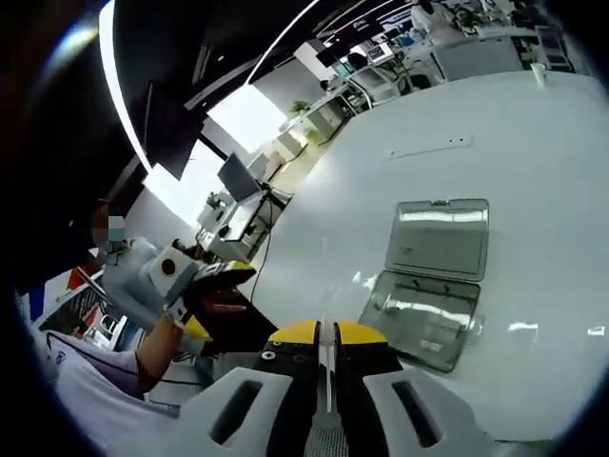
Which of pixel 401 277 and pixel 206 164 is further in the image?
pixel 206 164

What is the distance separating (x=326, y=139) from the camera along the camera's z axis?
373.6cm

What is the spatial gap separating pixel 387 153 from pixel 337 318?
53.0 cm

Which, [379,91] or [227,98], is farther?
[227,98]

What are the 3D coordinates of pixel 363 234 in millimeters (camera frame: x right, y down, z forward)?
(104, 5, 465)

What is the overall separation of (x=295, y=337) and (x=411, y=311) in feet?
0.842

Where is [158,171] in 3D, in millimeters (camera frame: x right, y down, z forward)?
(-3185, -1196, 2867)

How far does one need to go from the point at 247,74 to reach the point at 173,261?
538.5 centimetres

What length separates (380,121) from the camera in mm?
830

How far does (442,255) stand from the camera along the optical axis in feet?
0.842

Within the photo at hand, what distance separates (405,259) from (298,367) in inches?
11.07

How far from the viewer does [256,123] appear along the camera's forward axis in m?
4.137

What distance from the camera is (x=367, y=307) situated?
294 millimetres

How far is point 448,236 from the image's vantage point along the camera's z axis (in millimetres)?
256

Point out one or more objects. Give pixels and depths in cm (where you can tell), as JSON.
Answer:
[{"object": "broad glossy white table", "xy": [495, 124]}, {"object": "thin strip", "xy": [428, 148], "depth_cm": 48.2}]

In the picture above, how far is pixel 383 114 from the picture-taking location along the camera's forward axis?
2.837 ft

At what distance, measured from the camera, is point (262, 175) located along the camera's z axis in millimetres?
2189

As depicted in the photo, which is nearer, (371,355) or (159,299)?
(371,355)
